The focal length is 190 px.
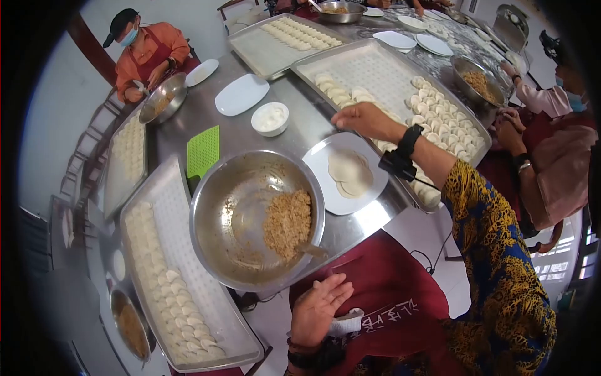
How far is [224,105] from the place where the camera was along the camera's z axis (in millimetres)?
535

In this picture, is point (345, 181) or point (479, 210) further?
point (345, 181)

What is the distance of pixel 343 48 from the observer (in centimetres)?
56.8

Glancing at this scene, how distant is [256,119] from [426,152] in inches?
15.76

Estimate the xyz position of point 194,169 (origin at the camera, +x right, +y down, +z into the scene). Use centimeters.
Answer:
(-34.1, -5.9, 48.9)

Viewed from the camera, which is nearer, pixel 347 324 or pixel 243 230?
pixel 347 324

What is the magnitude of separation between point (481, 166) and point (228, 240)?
91.7 centimetres

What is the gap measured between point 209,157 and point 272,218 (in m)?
0.290

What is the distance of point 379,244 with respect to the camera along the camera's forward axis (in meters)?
0.485

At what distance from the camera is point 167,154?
2.050 feet

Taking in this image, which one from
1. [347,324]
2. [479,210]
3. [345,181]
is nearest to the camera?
[479,210]

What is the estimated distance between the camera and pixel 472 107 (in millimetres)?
490

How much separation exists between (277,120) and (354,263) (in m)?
0.413

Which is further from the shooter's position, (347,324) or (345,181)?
(345,181)

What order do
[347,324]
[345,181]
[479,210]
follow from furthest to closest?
[345,181], [347,324], [479,210]

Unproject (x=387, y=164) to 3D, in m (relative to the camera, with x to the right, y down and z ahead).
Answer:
(0.133, -0.043, 0.311)

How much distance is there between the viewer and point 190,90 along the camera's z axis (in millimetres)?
639

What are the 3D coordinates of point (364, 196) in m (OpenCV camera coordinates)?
(0.115, 0.014, 0.401)

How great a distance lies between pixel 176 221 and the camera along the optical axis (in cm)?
44.0

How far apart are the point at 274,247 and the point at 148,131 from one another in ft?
2.679

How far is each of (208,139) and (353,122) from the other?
1.434 feet

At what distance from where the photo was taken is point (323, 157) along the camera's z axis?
440 millimetres

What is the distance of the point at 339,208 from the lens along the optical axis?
1.320 feet
